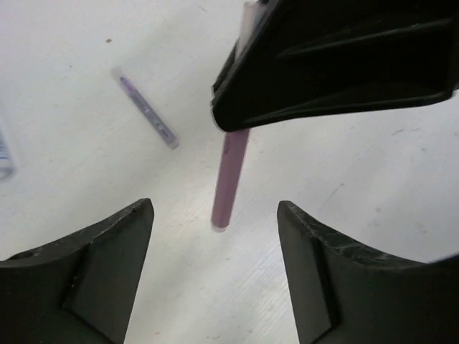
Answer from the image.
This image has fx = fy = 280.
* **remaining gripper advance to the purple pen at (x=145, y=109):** 0.18 metres
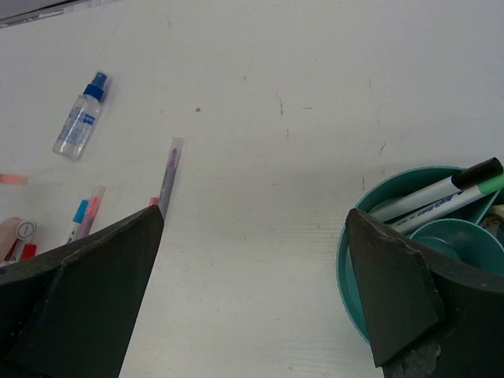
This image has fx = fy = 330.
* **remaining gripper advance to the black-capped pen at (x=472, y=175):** 0.07 metres
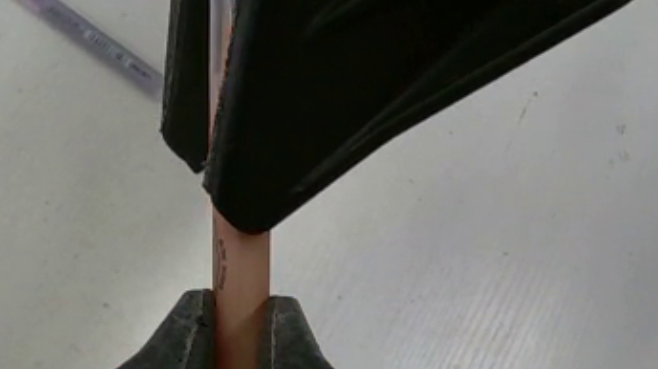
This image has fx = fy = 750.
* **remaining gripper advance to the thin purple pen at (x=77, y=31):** 0.24 metres
